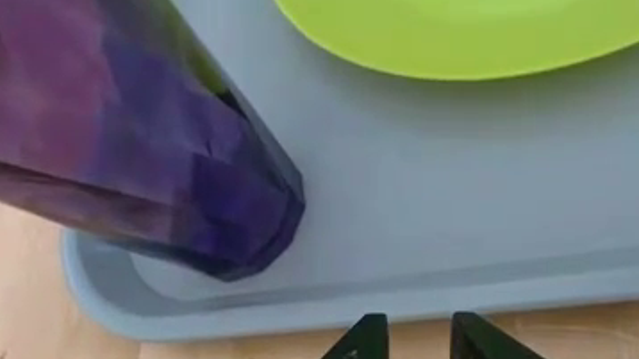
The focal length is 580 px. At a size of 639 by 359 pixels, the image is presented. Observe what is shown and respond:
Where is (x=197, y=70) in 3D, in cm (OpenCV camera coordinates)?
(-3.7, -3.3, 18.4)

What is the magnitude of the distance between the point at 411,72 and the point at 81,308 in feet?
0.552

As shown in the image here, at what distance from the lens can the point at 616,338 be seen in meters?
0.170

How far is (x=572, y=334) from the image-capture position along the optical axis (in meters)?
0.176

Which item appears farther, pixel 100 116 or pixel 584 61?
pixel 584 61

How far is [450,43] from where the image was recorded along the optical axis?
0.771 ft

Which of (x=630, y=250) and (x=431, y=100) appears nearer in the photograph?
(x=630, y=250)

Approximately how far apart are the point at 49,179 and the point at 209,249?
70mm

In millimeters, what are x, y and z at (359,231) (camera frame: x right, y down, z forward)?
(16, 21, 227)

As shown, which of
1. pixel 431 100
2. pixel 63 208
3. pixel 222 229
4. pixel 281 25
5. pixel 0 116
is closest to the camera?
pixel 0 116

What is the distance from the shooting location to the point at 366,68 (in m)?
0.262

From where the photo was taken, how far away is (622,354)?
6.58 inches

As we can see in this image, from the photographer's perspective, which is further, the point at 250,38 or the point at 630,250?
the point at 250,38

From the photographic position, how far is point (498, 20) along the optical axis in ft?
0.765

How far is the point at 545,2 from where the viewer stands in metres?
0.229

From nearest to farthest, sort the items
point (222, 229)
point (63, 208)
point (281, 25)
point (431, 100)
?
point (63, 208) → point (222, 229) → point (431, 100) → point (281, 25)

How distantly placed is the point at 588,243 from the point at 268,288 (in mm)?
123

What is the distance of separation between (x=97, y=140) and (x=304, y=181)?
107 millimetres

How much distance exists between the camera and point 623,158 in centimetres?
19.4

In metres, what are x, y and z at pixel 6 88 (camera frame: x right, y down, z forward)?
(-0.068, -0.019, 0.133)

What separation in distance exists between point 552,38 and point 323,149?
0.101m

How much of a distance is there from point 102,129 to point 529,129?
14.7 centimetres

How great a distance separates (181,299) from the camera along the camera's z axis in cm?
25.1
